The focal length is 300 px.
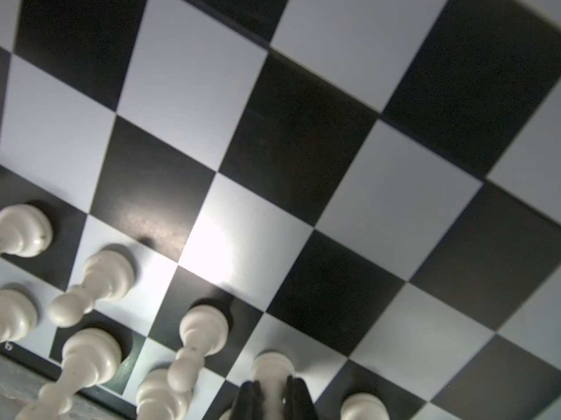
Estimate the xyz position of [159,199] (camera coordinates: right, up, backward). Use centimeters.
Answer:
(-3.6, 0.3, -8.9)

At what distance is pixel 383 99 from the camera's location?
76 mm

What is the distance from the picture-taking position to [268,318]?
0.096m

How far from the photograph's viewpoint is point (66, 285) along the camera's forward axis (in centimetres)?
10.0

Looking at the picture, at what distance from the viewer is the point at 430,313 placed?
0.091 meters

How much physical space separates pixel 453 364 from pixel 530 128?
0.068 meters

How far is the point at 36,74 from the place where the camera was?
0.270 ft

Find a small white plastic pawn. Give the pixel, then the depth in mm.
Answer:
(271,365), 96 mm

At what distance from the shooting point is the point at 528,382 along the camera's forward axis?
0.311 feet

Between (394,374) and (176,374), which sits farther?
(394,374)

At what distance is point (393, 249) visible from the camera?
0.087 meters

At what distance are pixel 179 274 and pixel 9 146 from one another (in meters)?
0.063

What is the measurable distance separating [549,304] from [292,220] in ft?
0.252

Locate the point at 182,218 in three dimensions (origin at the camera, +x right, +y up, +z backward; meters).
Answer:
(-0.030, -0.002, -0.090)

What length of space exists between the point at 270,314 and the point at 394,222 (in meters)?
0.046

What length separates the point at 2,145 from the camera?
8.9cm
